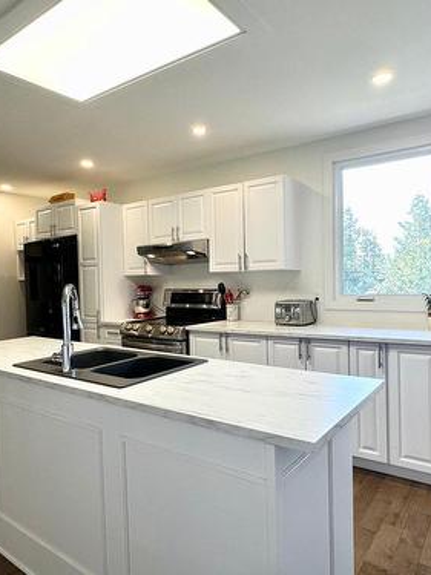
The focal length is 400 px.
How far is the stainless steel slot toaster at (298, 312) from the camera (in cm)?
328.3
